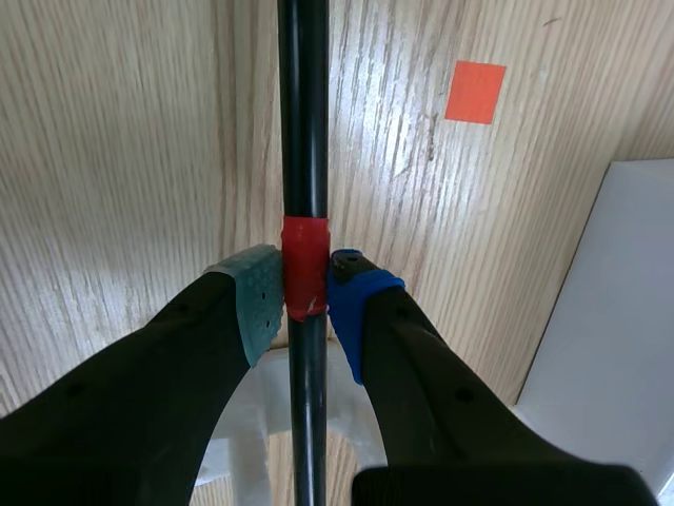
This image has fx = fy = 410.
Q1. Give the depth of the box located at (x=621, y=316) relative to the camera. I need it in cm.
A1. The camera is 17.5 cm from the box located at (x=621, y=316).

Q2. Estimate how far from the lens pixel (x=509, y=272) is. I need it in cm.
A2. The camera is 19.0 cm from pixel (x=509, y=272).

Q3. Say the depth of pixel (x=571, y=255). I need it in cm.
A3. 19.8 cm, roughly.

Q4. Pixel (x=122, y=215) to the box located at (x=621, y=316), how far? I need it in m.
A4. Approximately 0.197 m.

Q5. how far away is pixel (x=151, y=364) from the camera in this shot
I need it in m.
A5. I'd estimate 0.066 m.

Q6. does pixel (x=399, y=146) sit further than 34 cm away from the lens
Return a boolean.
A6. False

